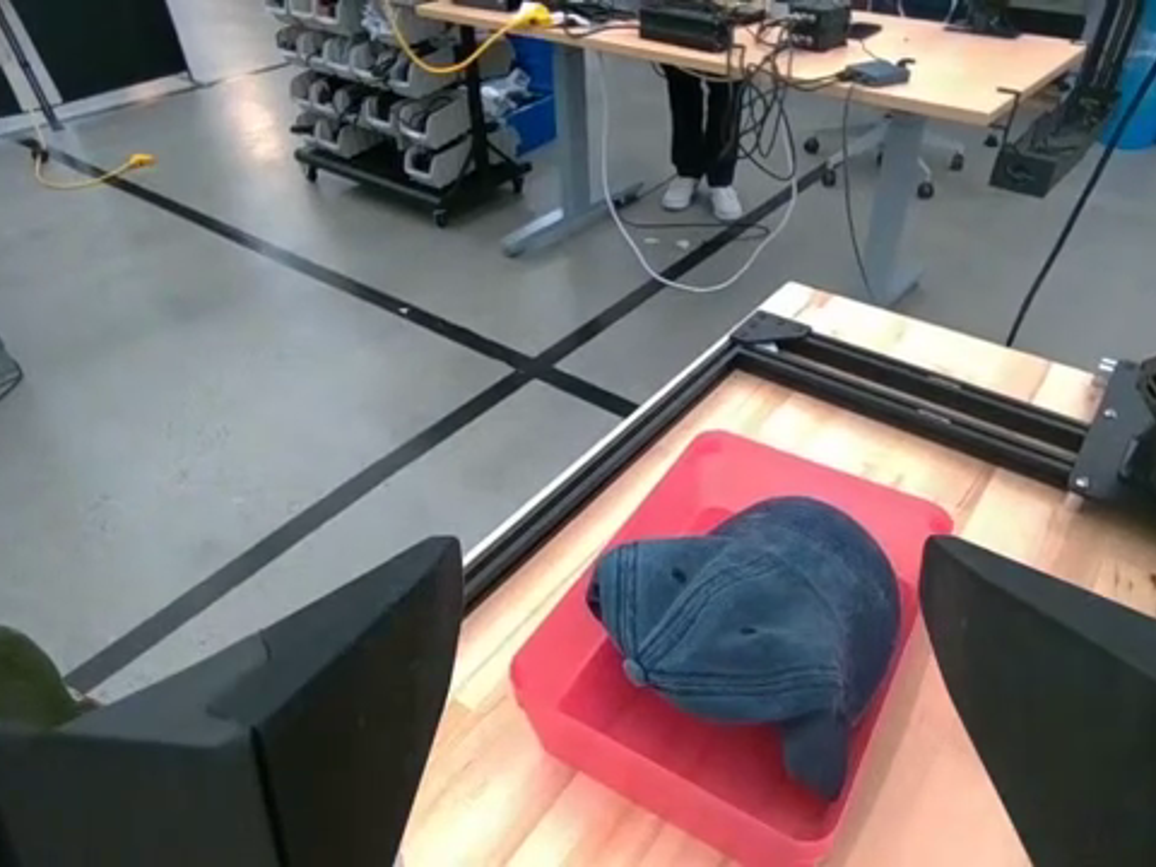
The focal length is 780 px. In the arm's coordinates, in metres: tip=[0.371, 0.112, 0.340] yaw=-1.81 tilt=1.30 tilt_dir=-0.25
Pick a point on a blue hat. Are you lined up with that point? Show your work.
Blue hat: at (755, 615)
Where the gripper would land if lowered vertically: below the picture
Gap right in the picture ≈ 0.062 m
Gap up in the picture ≈ 0.214 m
Picture right, in the arm's axes = (cos(yaw), sin(yaw)) = (cos(-1.81), sin(-1.81)) = (-0.237, -0.972)
Picture up, in the arm's axes = (-sin(yaw), cos(yaw)) = (0.972, -0.237)
Move = gap right × picture right + gap up × picture up = 0.062 × (-0.237, -0.972) + 0.214 × (0.972, -0.237) = (0.193, -0.111) m
New position = tip + move = (0.371, 0.112) + (0.193, -0.111) = (0.564, 0.001) m
Distance to move = √(0.193² + (-0.111)²) = 0.223 m
Lined up (within 0.02 m)? 0.223 ≥ 0.02, so no
